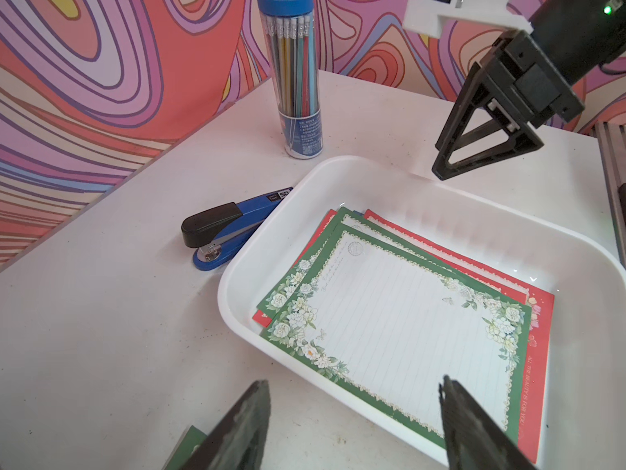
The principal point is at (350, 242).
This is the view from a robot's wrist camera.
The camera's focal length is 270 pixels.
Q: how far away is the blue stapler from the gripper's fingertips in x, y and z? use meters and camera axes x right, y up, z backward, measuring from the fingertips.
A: (-0.160, 0.062, -0.225)
